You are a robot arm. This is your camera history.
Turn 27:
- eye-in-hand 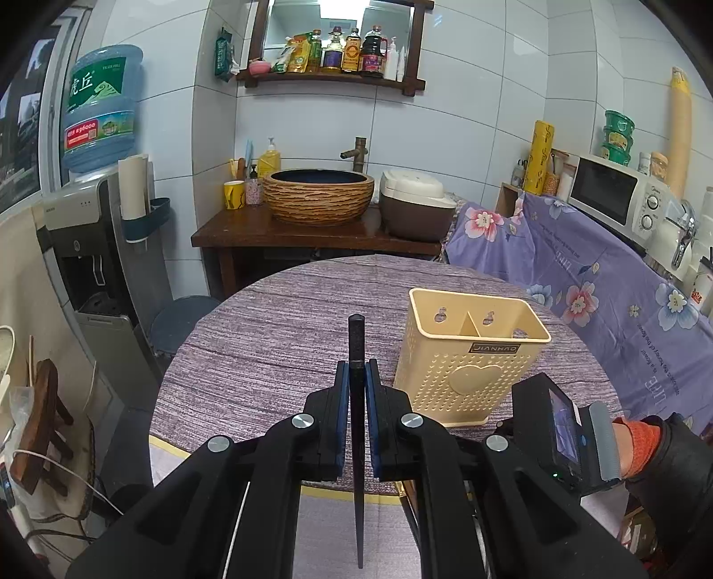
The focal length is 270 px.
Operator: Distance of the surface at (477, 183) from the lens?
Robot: 116.4 cm
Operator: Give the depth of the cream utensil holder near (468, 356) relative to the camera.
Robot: 22.5 cm
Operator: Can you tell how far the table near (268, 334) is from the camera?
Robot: 41.0 cm
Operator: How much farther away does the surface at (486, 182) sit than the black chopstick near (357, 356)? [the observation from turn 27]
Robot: 104.3 cm
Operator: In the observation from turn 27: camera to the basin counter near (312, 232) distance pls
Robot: 78.4 cm
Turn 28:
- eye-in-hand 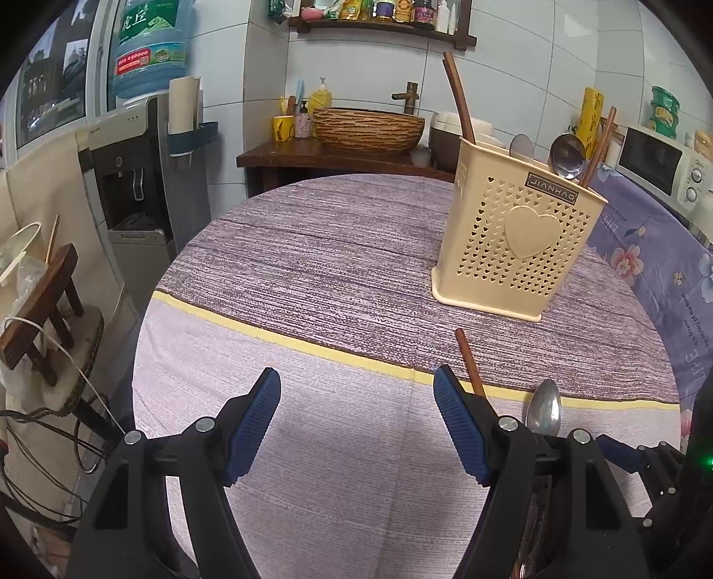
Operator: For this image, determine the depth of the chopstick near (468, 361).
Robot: 20.9 cm
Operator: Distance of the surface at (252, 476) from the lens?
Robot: 13.1 cm
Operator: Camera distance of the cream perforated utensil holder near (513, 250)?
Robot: 21.0 cm
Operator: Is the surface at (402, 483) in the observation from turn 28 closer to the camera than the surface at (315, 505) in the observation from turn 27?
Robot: yes
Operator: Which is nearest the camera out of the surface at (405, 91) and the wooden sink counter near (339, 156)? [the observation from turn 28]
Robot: the wooden sink counter near (339, 156)
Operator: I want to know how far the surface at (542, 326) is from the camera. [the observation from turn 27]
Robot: 23.4 cm
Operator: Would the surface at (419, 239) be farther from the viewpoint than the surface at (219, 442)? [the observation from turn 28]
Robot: yes
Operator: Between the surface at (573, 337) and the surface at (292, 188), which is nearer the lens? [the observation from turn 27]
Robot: the surface at (573, 337)
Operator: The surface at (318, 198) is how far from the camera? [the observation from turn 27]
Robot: 74.3 cm
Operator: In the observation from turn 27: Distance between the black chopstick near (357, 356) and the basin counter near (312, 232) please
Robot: 71.5 cm
